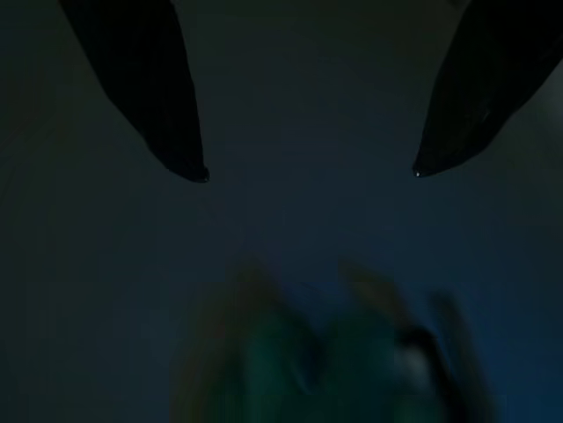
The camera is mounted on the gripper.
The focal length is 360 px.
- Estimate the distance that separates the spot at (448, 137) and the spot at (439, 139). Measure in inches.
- 0.3 in
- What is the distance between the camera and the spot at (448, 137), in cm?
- 8.4 cm
